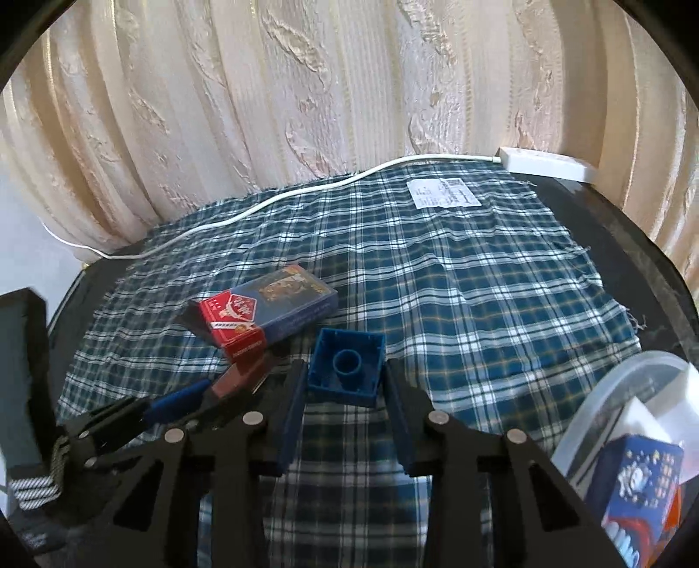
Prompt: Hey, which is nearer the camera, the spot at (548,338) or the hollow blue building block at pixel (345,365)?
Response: The hollow blue building block at pixel (345,365)

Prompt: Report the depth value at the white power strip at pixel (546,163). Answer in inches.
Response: 11.2 inches

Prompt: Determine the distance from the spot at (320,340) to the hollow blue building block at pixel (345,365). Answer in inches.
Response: 0.7 inches

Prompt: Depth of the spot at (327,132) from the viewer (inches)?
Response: 12.7 inches

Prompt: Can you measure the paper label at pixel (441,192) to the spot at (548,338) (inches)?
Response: 8.6 inches

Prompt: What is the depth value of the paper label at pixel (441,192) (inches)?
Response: 11.6 inches

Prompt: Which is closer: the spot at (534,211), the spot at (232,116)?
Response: The spot at (534,211)

